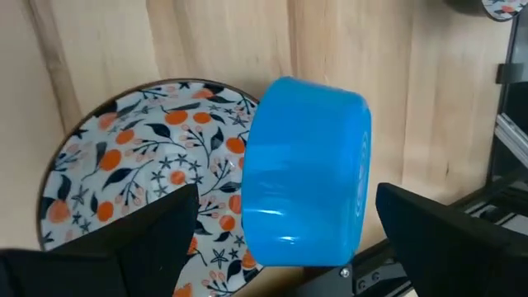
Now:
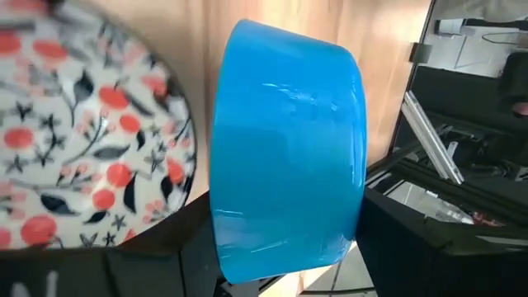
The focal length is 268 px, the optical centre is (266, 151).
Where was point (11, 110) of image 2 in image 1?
[175, 160]
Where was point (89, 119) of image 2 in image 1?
[218, 162]
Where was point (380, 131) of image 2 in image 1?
[471, 159]
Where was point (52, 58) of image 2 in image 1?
[201, 123]
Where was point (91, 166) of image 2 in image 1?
[218, 196]
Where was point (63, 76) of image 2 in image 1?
[205, 134]
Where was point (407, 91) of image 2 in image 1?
[500, 114]
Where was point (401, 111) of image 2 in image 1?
[495, 137]
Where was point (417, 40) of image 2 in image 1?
[503, 61]
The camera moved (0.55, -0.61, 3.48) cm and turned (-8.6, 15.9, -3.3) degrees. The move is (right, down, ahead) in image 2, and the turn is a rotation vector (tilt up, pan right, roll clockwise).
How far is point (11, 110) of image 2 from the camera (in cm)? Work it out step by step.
In image 1: (175, 160)
Lens distortion: small
Corrected for the turn = (175, 160) rotated by (8.6, -15.9, 3.3) degrees = (80, 109)
Shift in x = 80 - 11 = 69 px
Pixels from centre = 80 - 266 = -186 px
Depth = (focal length · move right - pixels from centre · move ahead) / shift = (268 · 0.55 - (-186) · 3.48) / 69 = (147.4 - (-647.28)) / 69 = 794.68 / 69 = 11.5 cm
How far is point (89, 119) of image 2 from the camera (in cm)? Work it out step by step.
In image 1: (218, 162)
Lens distortion: small
Corrected for the turn = (218, 162) rotated by (8.6, -15.9, 3.3) degrees = (135, 115)
Shift in x = 135 - 89 = 46 px
Pixels from centre = 135 - 266 = -131 px
Depth = (focal length · move right - pixels from centre · move ahead) / shift = (268 · 0.55 - (-131) · 3.48) / 46 = (147.4 - (-455.88)) / 46 = 603.28 / 46 = 13.1 cm
